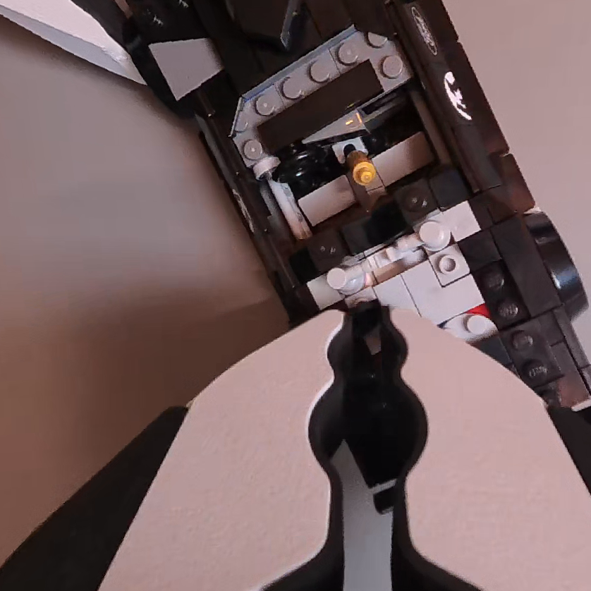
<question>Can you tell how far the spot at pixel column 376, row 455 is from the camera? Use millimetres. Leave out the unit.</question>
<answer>141</answer>
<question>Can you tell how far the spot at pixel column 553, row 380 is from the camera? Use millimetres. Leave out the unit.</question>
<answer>129</answer>
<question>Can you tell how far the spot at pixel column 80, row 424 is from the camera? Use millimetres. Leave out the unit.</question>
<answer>208</answer>
